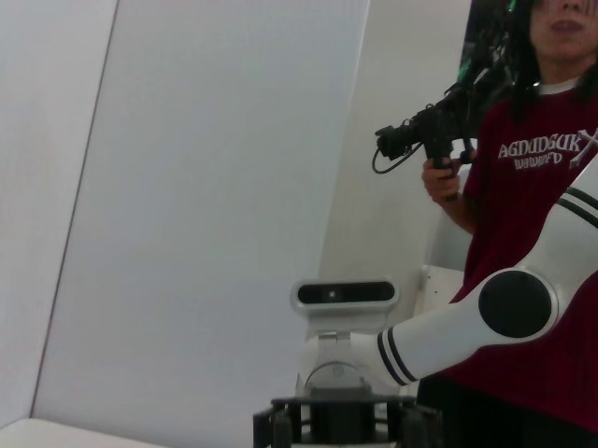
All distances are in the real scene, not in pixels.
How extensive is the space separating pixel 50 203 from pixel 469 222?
805 mm

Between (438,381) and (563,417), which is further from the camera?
(438,381)

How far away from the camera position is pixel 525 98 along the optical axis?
3.528ft

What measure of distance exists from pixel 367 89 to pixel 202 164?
49.21 inches

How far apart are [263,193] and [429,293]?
1269 millimetres

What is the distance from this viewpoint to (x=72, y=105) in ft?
2.649

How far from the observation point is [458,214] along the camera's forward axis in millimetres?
1178

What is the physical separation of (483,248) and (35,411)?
0.844 metres

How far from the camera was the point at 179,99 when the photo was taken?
87.3 centimetres

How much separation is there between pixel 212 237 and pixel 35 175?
26.0cm

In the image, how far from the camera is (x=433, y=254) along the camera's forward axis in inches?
83.23

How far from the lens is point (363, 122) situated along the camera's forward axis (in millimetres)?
1993

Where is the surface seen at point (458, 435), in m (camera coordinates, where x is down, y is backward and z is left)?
(0.414, -1.136, -0.327)

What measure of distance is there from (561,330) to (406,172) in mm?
1087

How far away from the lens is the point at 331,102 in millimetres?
888

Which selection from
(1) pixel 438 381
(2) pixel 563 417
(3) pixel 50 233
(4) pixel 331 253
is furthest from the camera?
(4) pixel 331 253

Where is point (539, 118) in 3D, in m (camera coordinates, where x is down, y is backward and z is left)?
(-0.201, -1.057, -0.454)

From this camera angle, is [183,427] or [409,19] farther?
[409,19]

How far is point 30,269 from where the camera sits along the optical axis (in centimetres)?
77.9

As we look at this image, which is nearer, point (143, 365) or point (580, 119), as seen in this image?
point (143, 365)

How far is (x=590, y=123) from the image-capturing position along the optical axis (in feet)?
3.244

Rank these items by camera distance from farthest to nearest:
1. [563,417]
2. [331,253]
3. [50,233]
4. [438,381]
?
[331,253]
[438,381]
[563,417]
[50,233]

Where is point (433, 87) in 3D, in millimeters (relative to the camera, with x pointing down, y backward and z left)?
(-490, -2004, -491)
